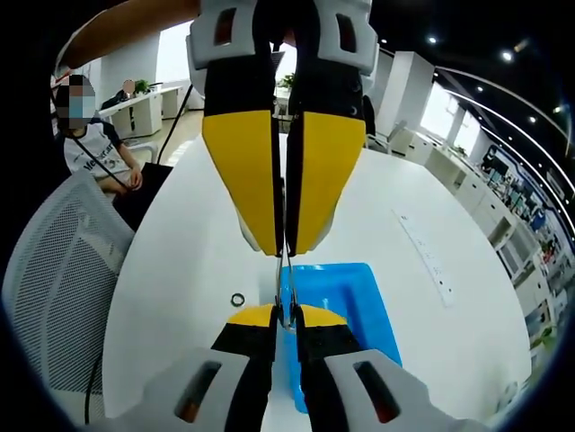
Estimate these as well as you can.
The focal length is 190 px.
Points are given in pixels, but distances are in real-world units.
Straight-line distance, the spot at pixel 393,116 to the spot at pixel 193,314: 4378 mm.
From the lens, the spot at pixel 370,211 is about 428 mm away.
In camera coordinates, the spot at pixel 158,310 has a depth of 185 mm.
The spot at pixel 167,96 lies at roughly 2675 mm from the camera.
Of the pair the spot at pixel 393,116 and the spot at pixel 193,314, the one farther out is the spot at pixel 393,116.
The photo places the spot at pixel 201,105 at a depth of 3543 mm.
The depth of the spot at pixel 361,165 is 634 mm.
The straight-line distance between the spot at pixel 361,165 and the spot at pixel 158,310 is 700 mm.
